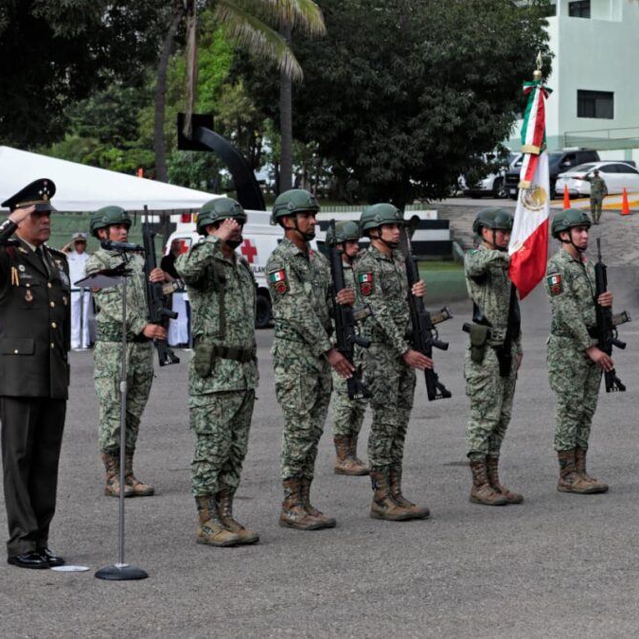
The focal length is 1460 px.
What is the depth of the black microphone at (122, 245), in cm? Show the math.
Opposite edges: (100, 245), (143, 249)
Real size across the line of sight ≈ 26.1 cm
Size in the image = √((143 − 100)² + (249 − 245)²) = 43 px
Distance from the camera = focal length × real size ÷ size in the image = 1460 × 26.1 ÷ 43 = 886.2 cm
